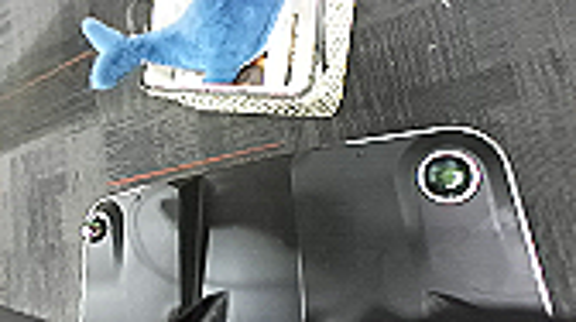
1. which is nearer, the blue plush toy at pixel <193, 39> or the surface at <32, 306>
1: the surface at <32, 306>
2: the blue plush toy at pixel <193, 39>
2: the blue plush toy at pixel <193, 39>
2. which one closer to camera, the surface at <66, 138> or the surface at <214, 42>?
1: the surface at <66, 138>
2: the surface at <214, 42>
2: the surface at <214, 42>
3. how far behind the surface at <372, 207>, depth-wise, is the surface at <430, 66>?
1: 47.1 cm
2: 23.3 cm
2: 23.3 cm
